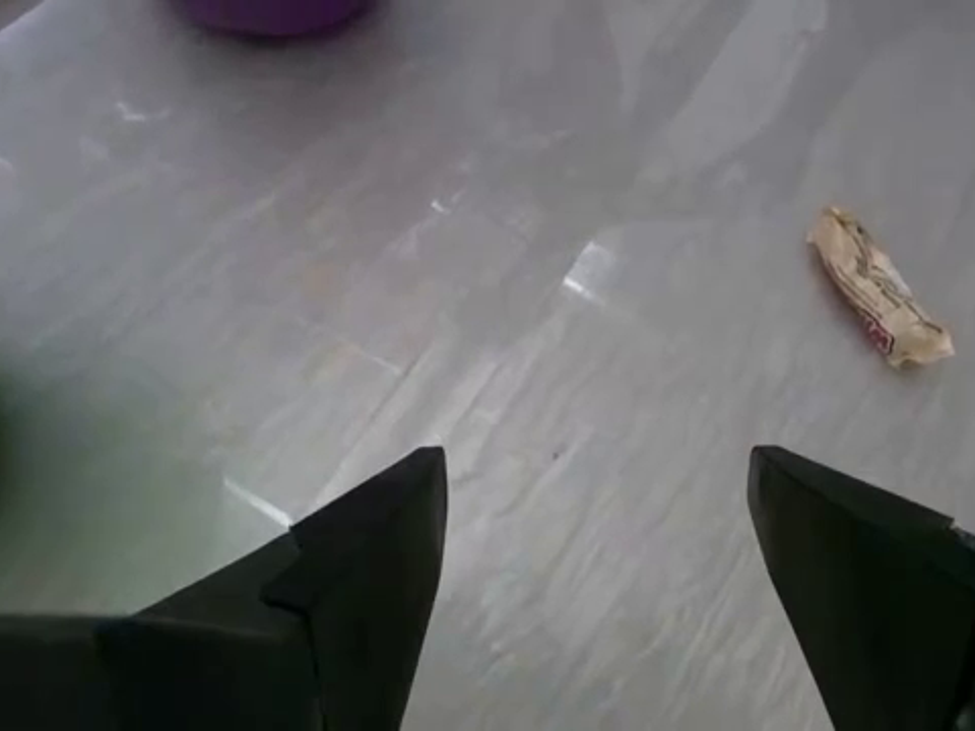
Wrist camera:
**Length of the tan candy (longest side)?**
Around 76 mm.

